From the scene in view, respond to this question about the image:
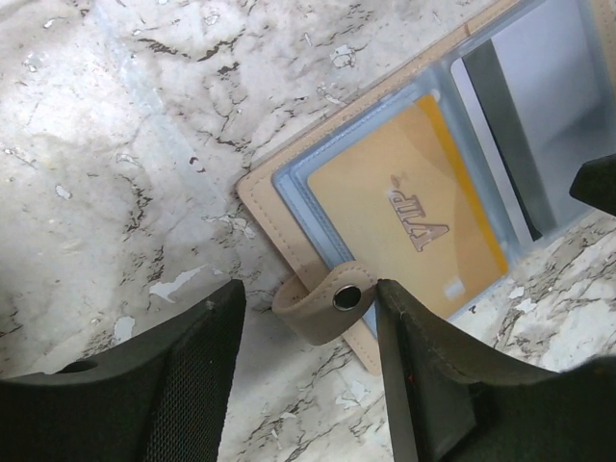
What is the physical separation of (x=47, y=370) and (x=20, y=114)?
0.084m

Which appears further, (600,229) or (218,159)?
(600,229)

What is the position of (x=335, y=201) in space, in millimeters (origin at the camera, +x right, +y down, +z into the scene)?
(10, -10, 146)

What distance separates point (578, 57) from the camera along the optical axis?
0.543 feet

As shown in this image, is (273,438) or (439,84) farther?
(273,438)

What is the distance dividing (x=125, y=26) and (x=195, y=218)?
0.061 metres

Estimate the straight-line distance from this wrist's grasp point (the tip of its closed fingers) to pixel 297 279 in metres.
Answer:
0.010

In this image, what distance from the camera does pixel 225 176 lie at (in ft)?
0.468

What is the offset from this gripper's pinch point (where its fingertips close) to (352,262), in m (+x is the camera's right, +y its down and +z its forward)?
(0.015, -0.009, 0.001)

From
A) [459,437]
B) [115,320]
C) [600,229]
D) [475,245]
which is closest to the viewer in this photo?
[459,437]

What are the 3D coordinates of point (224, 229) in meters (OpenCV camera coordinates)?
(-0.029, 0.000, 0.148)

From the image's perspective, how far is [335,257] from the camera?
0.512 ft

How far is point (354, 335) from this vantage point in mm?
171

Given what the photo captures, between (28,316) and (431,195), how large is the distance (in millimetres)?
144

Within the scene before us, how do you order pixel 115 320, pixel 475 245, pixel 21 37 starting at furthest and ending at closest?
pixel 475 245 > pixel 115 320 > pixel 21 37

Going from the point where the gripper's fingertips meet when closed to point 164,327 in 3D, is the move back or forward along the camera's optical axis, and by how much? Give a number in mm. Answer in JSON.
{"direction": "back", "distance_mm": 50}

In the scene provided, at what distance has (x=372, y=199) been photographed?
14.9 cm

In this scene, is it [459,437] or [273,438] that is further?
[273,438]

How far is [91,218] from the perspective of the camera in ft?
0.443

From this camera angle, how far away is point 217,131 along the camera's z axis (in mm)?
138

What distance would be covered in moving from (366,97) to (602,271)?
160 millimetres

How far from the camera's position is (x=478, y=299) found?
6.92 inches

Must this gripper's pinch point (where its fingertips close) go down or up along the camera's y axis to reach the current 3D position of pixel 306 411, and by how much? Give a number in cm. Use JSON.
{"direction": "down", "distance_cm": 5.7}

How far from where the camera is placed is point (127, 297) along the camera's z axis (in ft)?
0.475

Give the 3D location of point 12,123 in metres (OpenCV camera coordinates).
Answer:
(-0.084, -0.031, 0.123)

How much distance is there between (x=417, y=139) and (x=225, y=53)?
0.230 feet

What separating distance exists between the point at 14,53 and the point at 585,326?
268 millimetres
